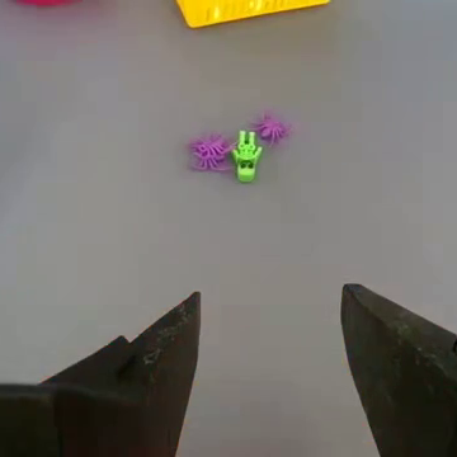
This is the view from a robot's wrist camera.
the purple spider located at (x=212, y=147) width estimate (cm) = 2.4
